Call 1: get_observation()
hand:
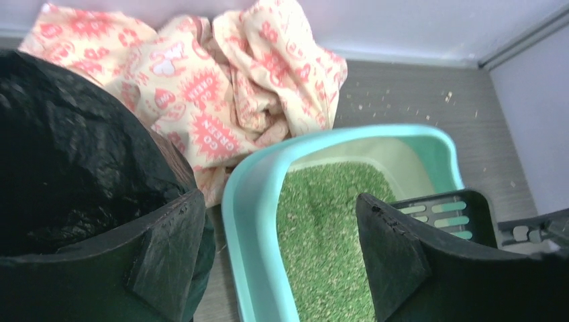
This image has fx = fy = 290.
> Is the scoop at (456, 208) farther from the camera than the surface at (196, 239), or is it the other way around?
The scoop at (456, 208).
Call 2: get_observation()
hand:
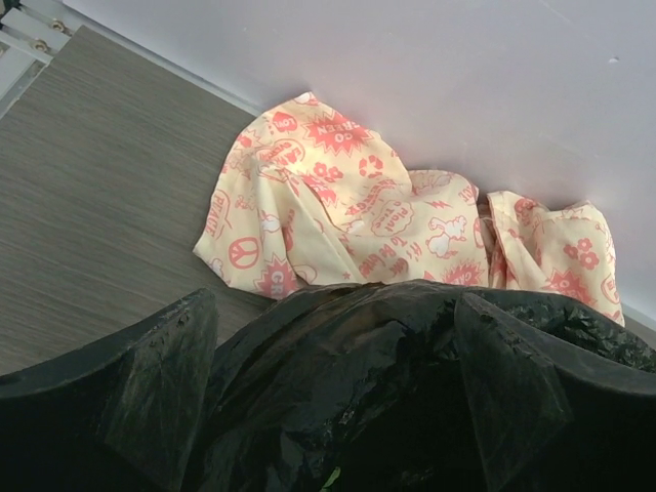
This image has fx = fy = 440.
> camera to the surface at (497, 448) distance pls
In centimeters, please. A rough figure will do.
11 cm.
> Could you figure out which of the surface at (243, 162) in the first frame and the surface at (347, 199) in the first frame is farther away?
The surface at (347, 199) in the first frame.
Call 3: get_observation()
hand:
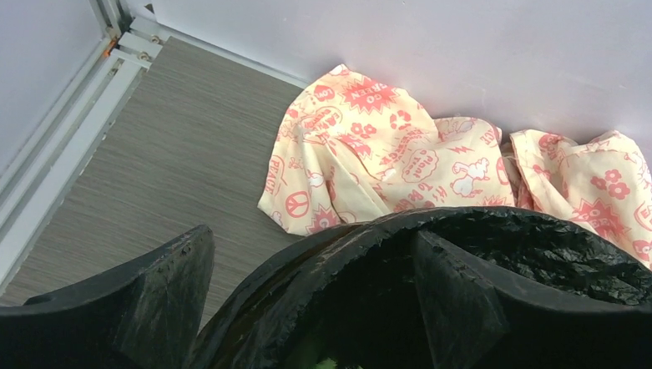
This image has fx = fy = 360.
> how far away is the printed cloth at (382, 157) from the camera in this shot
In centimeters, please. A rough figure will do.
42 cm.
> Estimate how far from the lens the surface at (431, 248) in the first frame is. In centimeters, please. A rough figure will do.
7 cm.
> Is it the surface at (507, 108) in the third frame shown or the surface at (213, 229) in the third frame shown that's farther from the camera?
The surface at (507, 108) in the third frame shown.
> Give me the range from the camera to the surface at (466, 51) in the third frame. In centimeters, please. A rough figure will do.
38 cm.
